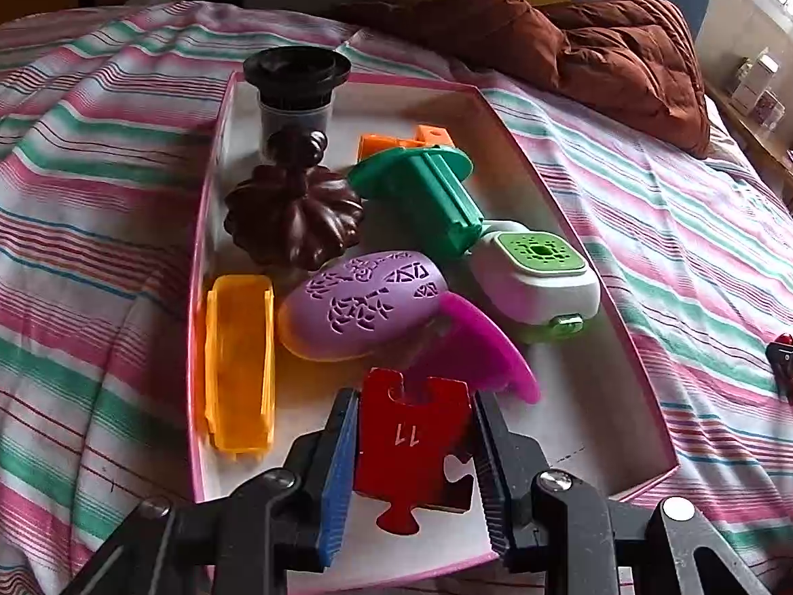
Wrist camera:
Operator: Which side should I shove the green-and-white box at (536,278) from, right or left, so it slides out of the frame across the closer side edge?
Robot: Left
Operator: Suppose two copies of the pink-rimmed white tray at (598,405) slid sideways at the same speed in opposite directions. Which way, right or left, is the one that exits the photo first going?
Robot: Right
